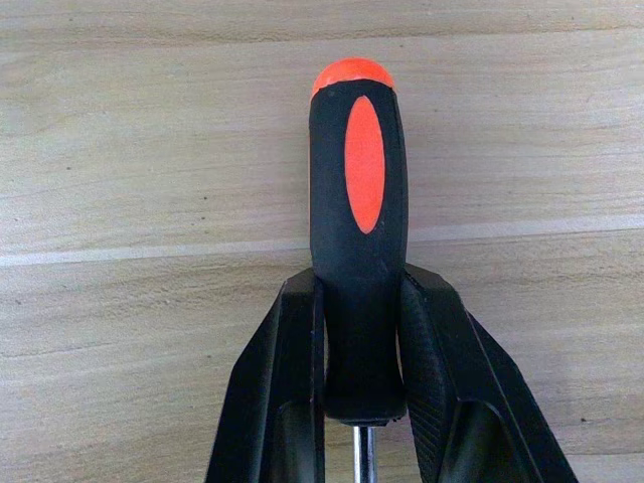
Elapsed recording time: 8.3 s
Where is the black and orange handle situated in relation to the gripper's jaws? Between the two jaws
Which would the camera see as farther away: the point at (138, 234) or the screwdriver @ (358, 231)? point at (138, 234)
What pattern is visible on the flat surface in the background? Wood grain
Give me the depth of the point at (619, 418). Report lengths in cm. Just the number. 10.2
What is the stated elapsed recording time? 8.3 s
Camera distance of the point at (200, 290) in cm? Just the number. 10.9
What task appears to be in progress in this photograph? Grasping a screwdriver
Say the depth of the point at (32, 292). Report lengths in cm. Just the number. 11.0
